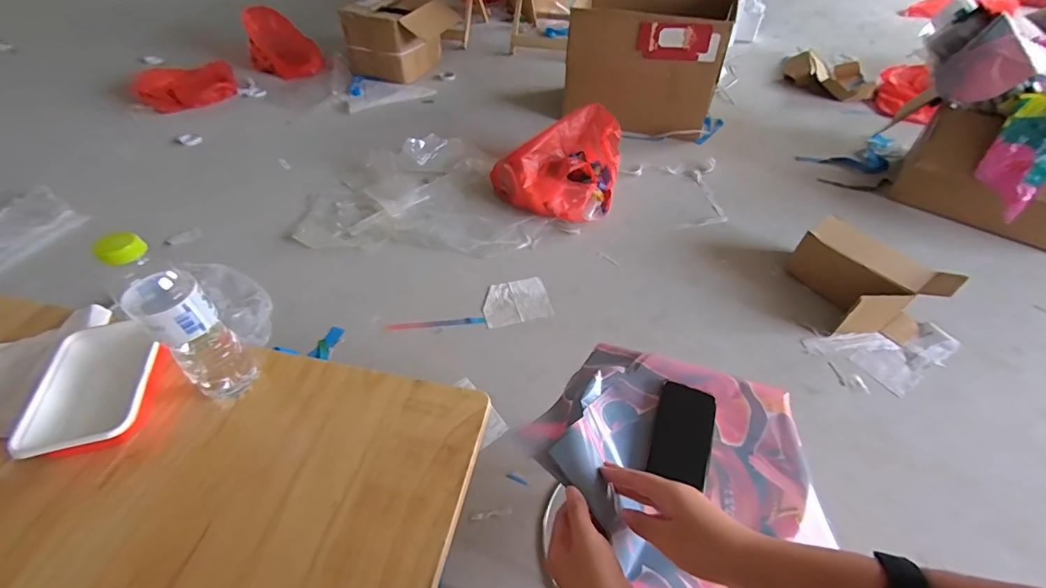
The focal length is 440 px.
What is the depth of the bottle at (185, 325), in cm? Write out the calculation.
Endpoints: (100, 237), (247, 390)
Physical size ≈ 23.1 cm
Apparent size = sqrt((247 - 100)^2 + (390 - 237)^2) = 212 px
Distance from the camera = focal length * physical size / apparent size = 440 * 23.1 / 212 = 47.9 cm
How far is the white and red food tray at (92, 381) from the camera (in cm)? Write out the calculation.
Endpoints: (10, 455), (159, 343)
Physical size ≈ 22.5 cm
Apparent size = sqrt((159 - 10)^2 + (455 - 343)^2) = 186 px
Distance from the camera = focal length * physical size / apparent size = 440 * 22.5 / 186 = 53.2 cm
